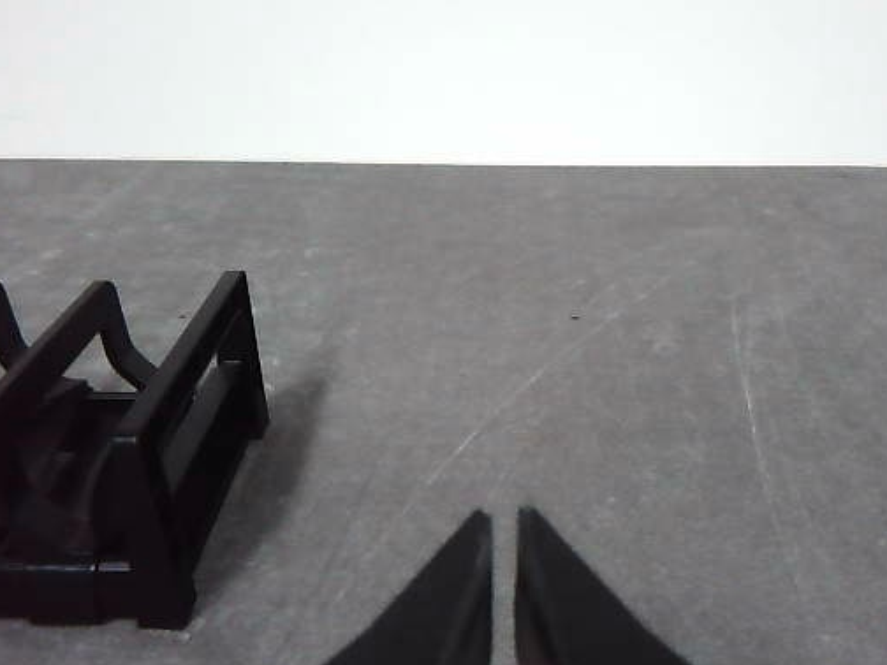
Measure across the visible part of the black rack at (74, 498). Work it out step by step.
Real span ≈ 13.1 cm
Opposite edges: (95, 282), (95, 620)
Apparent span = 620 - 282 = 338 px
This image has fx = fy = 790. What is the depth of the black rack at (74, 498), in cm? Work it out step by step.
Distance from the camera = focal length * real span / apparent span = 790 * 13.1 / 338 = 30.6 cm
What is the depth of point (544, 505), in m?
0.326
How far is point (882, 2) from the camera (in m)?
0.658
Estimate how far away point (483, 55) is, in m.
0.675
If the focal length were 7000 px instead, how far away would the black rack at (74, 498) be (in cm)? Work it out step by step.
Distance from the camera = focal length * real span / apparent span = 7000 * 13.1 / 338 = 271.3 cm
